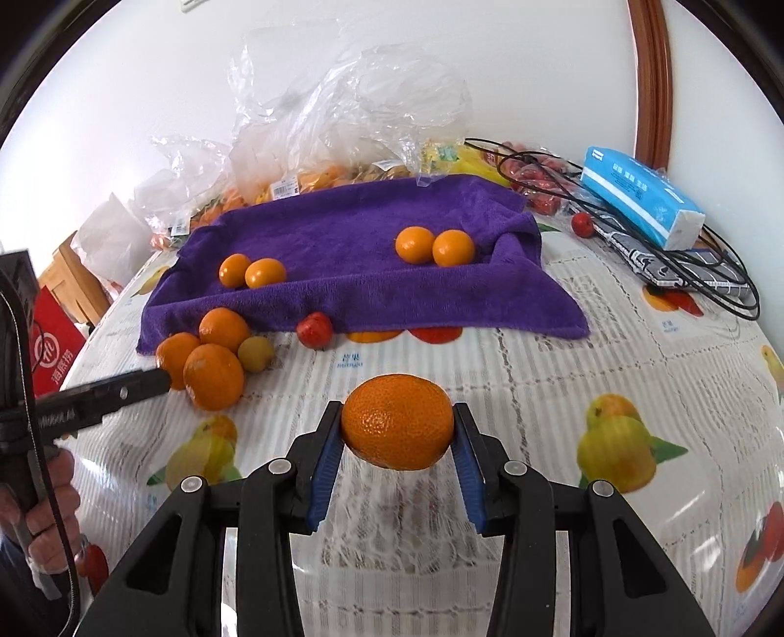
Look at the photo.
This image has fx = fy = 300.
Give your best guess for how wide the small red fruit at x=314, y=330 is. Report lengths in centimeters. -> 2.4
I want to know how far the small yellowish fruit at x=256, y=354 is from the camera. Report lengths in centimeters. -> 18.2
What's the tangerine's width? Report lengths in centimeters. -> 3.8
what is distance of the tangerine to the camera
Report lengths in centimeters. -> 9.2
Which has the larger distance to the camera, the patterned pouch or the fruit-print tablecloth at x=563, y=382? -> patterned pouch
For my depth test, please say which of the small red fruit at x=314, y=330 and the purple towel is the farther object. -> purple towel
